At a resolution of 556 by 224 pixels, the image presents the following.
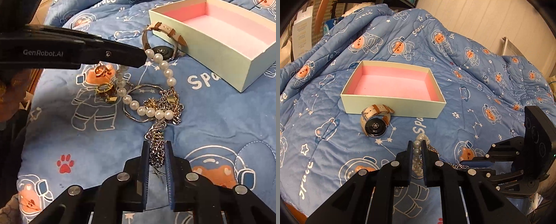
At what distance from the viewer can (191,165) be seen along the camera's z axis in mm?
133

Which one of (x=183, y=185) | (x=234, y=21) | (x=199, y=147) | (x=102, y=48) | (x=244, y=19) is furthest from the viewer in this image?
(x=234, y=21)

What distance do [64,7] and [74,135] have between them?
0.414 meters

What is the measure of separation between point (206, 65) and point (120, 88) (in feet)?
0.382

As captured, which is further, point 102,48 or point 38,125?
point 38,125

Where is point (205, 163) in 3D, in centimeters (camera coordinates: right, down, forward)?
(6.0, 4.8, 13.1)

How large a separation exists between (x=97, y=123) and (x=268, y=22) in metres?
0.305

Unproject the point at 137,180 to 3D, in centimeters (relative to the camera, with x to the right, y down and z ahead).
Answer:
(-0.1, 3.7, 8.2)

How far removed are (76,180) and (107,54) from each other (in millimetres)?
120

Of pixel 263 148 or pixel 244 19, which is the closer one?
pixel 263 148

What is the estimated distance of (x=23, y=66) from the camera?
0.075 metres

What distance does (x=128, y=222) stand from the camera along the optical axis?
4.44 inches

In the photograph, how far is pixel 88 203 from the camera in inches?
2.67

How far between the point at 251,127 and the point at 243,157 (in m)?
0.035

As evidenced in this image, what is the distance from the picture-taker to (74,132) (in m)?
0.173

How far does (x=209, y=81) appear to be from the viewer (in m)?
0.180

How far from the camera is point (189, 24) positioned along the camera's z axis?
0.273 meters

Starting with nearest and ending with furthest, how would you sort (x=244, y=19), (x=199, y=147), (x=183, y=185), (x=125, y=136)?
(x=183, y=185) < (x=199, y=147) < (x=125, y=136) < (x=244, y=19)

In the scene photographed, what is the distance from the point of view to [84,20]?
362 mm

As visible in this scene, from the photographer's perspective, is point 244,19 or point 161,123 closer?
point 161,123

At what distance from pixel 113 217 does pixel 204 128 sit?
12.4cm

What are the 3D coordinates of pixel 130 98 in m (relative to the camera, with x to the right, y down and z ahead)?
(-0.008, -0.014, 0.169)

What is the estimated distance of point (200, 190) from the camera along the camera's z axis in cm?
6.8
